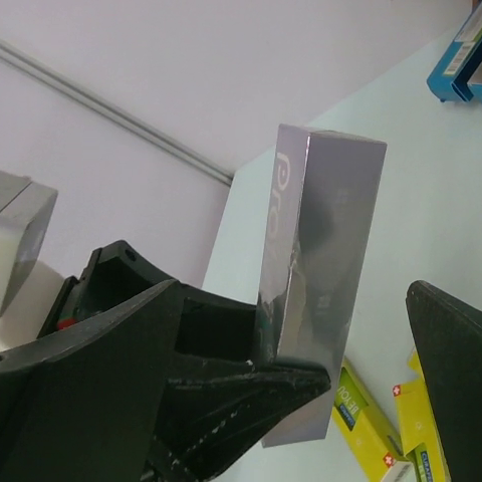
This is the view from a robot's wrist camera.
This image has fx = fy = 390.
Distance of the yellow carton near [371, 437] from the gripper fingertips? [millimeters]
305
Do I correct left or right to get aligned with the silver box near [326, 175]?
right
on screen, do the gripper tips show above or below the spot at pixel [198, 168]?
below
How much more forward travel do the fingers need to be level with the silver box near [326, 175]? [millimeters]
43
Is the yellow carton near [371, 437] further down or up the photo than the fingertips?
down
